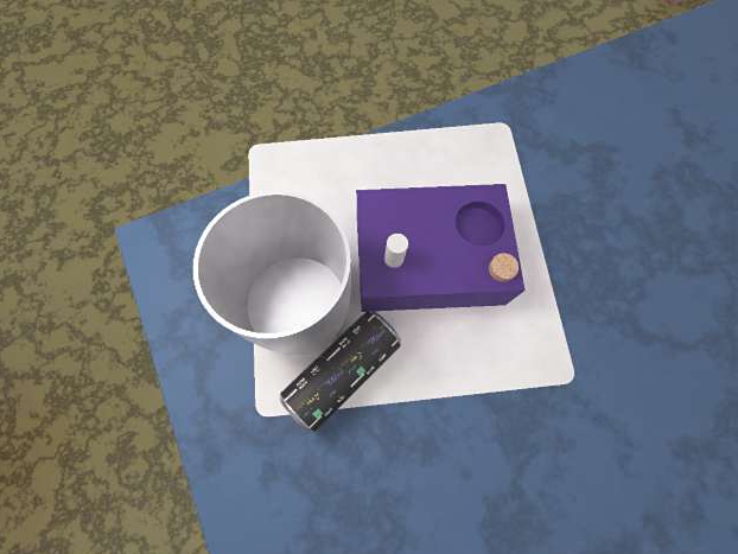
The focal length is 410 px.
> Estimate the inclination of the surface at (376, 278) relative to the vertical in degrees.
90°
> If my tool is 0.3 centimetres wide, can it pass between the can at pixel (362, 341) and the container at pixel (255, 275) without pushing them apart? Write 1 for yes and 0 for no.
1
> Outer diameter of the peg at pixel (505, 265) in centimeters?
2.8 centimetres
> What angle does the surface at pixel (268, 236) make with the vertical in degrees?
2°
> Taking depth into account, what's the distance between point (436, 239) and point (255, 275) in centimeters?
21.2 centimetres
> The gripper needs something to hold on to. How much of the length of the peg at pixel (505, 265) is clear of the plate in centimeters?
1.0 centimetres
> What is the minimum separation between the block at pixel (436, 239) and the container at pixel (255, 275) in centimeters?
1.1 centimetres
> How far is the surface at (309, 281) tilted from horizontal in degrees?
0°
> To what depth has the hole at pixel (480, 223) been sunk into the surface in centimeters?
1.5 centimetres
